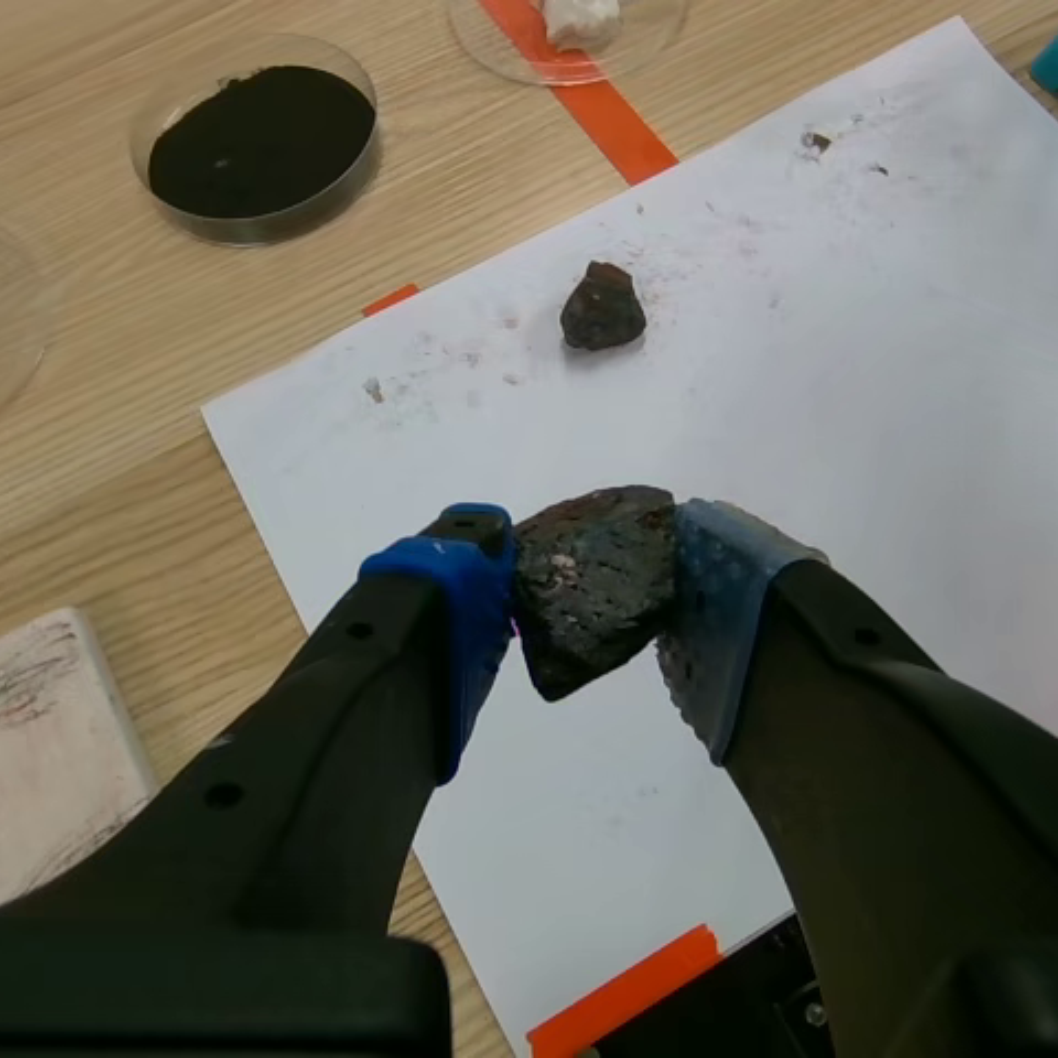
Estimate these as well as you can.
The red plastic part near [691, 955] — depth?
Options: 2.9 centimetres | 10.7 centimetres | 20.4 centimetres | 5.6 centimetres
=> 20.4 centimetres
